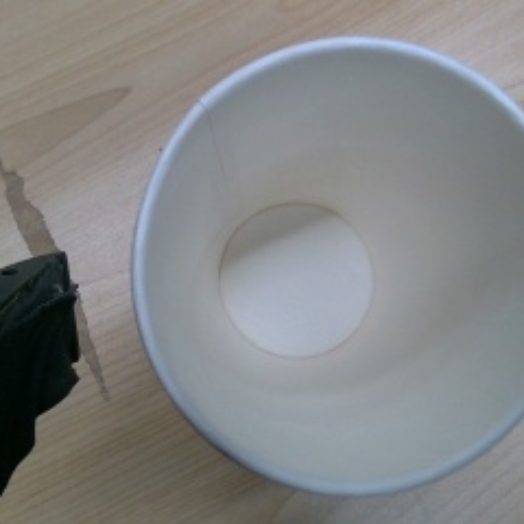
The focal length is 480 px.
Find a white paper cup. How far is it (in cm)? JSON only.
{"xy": [354, 271], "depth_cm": 16.8}
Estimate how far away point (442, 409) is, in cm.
9.1
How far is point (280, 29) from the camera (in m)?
0.177
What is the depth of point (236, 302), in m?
0.167
